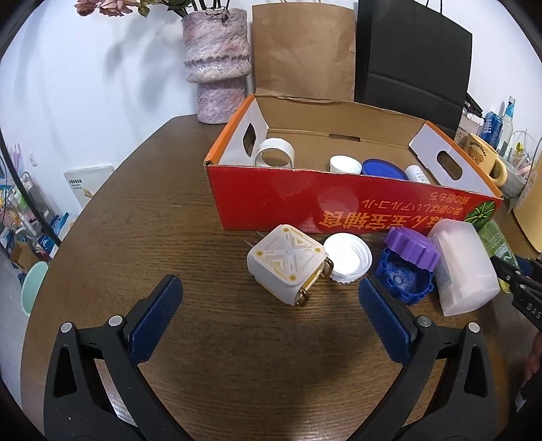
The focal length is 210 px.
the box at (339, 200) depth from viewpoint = 0.149 m
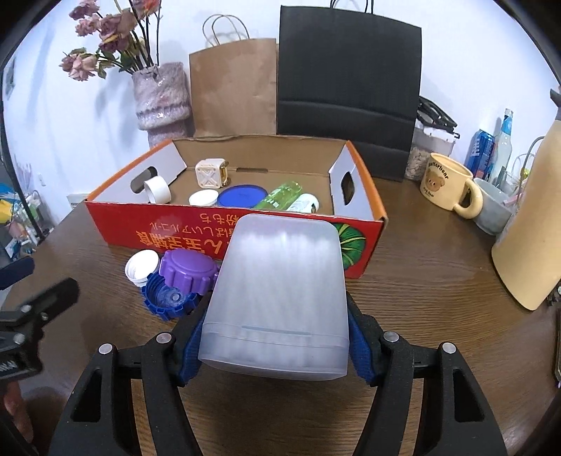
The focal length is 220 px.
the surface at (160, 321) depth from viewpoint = 0.156 m
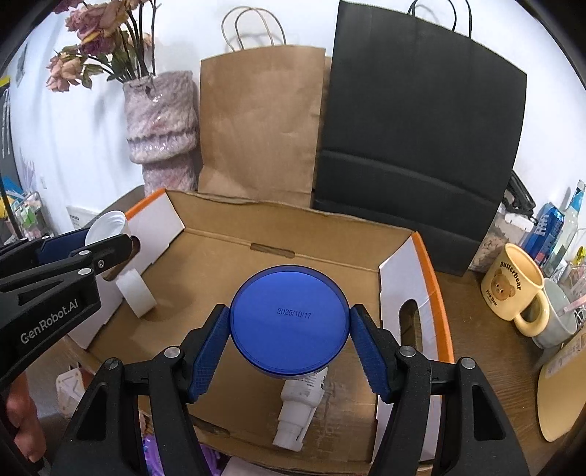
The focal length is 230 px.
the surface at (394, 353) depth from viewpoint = 0.071 m
